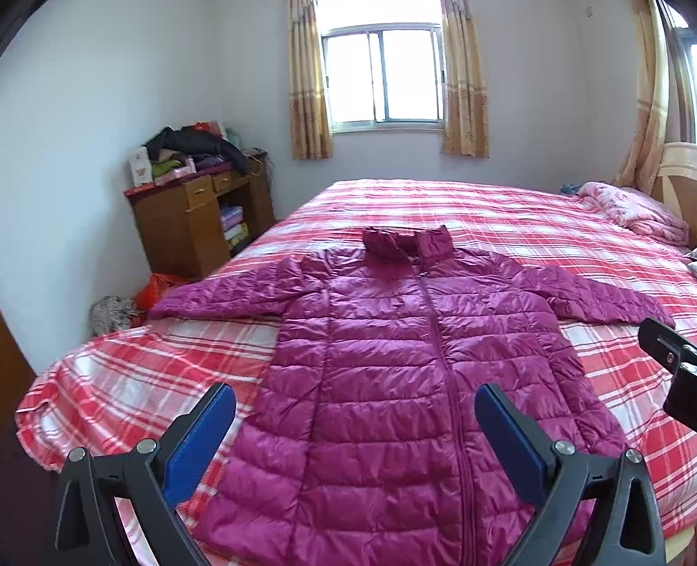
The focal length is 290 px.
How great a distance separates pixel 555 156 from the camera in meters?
1.781

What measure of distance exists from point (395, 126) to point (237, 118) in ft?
4.661

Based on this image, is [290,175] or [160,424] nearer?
[160,424]

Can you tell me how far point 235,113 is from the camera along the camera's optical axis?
221.2 cm

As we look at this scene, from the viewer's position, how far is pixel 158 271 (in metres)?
1.802

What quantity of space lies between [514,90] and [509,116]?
0.817ft

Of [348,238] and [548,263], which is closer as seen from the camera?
[548,263]

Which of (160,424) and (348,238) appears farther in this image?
(348,238)

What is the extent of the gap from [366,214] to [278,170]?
183.9cm

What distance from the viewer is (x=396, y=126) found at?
2.097 m

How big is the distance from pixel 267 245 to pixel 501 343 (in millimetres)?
617

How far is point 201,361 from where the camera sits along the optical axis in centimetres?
37.4

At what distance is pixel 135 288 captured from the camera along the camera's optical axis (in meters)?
1.672

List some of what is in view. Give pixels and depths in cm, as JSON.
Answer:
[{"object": "flat purple jacket", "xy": [398, 401], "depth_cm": 27.4}]

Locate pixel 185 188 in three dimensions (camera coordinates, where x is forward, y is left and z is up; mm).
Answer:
(1468, 964, 577)

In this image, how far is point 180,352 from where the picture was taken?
393 millimetres

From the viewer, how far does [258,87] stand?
2.067 m

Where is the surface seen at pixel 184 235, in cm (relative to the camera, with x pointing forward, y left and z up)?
(159.2, 102.3, 31.2)
